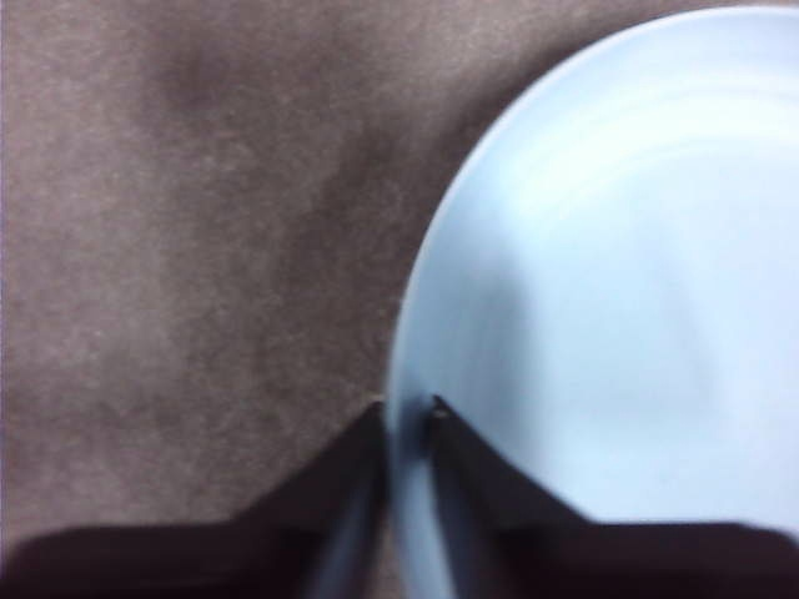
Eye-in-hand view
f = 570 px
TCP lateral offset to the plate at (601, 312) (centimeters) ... right: 5.0
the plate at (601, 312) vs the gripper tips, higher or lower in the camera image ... higher
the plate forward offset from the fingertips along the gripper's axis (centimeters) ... 3.6
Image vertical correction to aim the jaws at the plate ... up
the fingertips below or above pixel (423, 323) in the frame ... below
